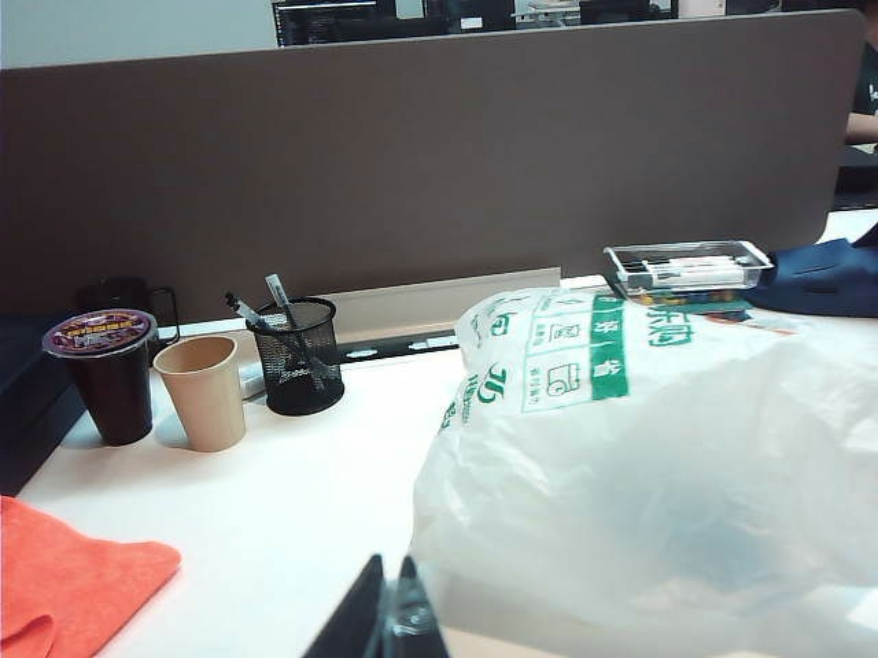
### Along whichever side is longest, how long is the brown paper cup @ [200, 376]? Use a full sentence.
Measured end to end, the brown paper cup @ [200, 376] is approximately 11.0 centimeters.

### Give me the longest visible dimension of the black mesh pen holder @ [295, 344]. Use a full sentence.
At its longest, the black mesh pen holder @ [295, 344] measures roughly 12.3 centimeters.

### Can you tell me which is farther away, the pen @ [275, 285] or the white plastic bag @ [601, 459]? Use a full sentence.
For the pen @ [275, 285] versus the white plastic bag @ [601, 459], the deeper object is the pen.

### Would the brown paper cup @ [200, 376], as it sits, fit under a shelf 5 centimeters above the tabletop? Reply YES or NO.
NO

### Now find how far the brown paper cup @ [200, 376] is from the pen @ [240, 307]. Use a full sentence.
distance from the pen @ [240, 307] to the brown paper cup @ [200, 376] is roughly 9.3 centimeters

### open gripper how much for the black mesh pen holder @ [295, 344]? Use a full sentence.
For the black mesh pen holder @ [295, 344], the width is 7.6 centimeters.

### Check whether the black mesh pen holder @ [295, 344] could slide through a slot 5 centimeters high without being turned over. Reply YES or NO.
NO

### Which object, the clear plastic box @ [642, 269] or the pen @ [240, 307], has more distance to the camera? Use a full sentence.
Of the clear plastic box @ [642, 269] and the pen @ [240, 307], the more distant from the viewpoint is the clear plastic box.

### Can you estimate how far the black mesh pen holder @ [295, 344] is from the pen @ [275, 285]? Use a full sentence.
Going straight from the pen @ [275, 285] to the black mesh pen holder @ [295, 344] covers 8.5 centimeters.

